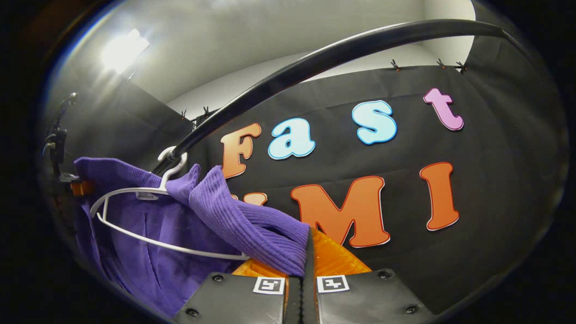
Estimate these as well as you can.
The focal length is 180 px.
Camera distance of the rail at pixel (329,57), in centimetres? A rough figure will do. Estimated at 9 cm.
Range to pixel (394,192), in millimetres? Around 583 mm.
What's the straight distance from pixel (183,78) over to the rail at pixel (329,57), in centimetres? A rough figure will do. About 253 cm apart.
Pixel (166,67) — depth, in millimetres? Around 1504 mm.
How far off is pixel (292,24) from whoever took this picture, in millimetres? I'd estimate 1261 mm.
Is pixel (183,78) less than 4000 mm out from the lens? yes
